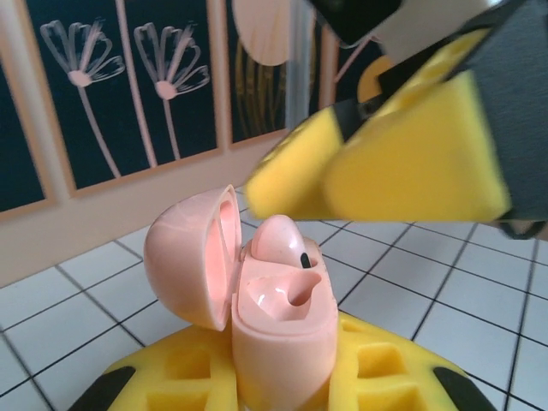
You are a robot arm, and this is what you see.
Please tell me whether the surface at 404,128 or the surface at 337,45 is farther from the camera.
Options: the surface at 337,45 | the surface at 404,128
the surface at 337,45
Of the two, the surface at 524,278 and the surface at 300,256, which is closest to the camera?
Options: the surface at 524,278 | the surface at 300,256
the surface at 300,256
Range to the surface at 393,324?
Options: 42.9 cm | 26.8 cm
42.9 cm
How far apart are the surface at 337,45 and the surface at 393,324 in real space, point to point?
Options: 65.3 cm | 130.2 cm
65.3 cm
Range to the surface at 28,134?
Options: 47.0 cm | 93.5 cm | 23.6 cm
47.0 cm
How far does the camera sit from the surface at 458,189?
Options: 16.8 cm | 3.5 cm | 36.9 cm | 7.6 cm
7.6 cm
